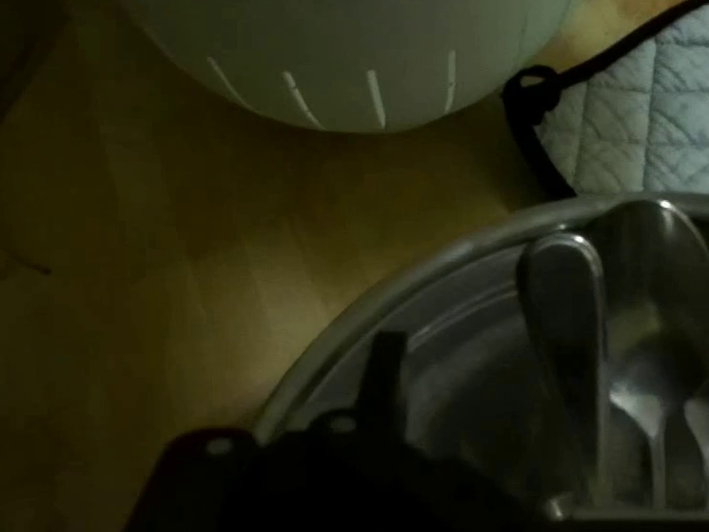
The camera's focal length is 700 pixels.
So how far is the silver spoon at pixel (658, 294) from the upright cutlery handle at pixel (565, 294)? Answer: From the silver spoon at pixel (658, 294) to the upright cutlery handle at pixel (565, 294) it is 25 mm.
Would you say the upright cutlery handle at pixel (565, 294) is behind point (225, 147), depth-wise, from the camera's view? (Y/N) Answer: N
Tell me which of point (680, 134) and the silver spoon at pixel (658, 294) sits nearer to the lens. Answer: Point (680, 134) and the silver spoon at pixel (658, 294) differ in depth, and the closer of them is the silver spoon at pixel (658, 294).
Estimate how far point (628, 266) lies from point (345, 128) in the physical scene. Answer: The Euclidean distance from point (345, 128) to point (628, 266) measures 143 mm.
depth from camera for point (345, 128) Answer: The z-distance from the camera to point (345, 128) is 285 mm.
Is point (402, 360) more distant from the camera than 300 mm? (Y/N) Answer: N
